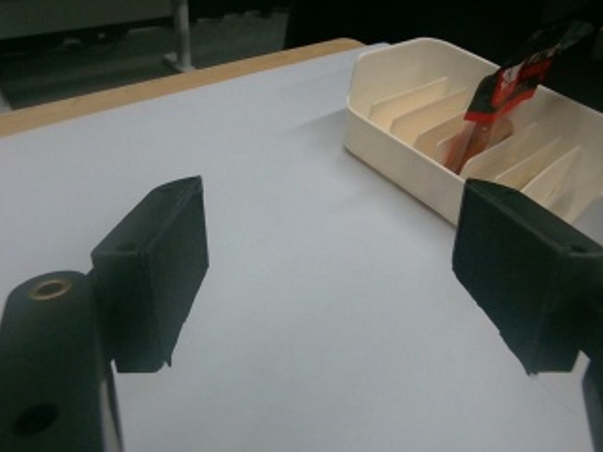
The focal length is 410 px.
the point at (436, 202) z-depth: 358 mm
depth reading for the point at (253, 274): 296 mm
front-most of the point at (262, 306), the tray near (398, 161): the point at (262, 306)
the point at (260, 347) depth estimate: 256 mm
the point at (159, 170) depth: 366 mm
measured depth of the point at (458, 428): 236 mm
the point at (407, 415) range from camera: 237 mm
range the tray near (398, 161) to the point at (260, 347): 207 mm
